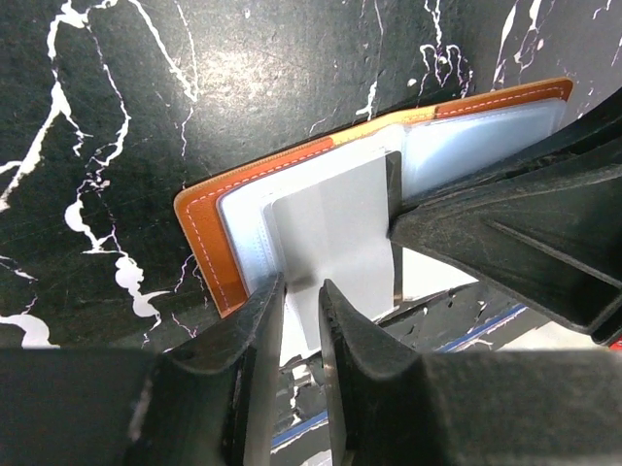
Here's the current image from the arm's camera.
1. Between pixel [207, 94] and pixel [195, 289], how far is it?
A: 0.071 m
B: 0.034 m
A
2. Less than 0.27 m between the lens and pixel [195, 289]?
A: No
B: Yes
B
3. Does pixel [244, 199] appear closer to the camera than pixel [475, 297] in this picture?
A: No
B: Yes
B
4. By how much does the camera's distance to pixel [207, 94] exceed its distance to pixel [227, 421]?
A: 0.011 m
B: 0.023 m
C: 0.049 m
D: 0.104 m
C
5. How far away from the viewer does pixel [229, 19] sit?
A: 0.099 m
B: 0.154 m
A
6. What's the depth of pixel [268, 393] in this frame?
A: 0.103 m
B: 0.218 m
A
